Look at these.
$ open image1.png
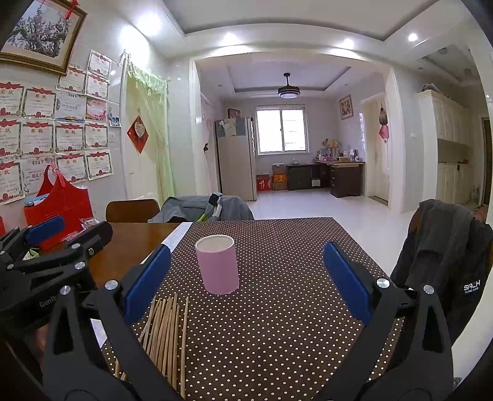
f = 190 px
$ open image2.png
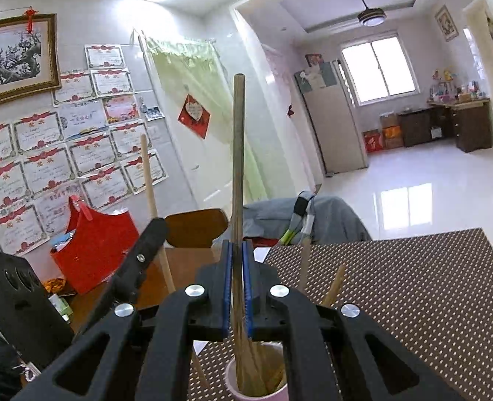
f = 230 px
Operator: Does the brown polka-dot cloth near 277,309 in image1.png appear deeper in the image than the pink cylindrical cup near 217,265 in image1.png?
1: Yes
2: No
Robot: 2
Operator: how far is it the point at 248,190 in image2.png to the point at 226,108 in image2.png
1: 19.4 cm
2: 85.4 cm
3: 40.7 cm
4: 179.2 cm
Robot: 2
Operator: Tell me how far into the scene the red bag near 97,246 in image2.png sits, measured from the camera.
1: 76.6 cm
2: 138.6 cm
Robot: 1
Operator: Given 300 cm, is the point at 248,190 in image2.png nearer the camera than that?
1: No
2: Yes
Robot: 2
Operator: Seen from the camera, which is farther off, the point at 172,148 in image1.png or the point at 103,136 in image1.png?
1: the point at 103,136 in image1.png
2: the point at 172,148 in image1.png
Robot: 2
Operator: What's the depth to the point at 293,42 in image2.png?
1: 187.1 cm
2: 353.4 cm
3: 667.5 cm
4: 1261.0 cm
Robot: 2
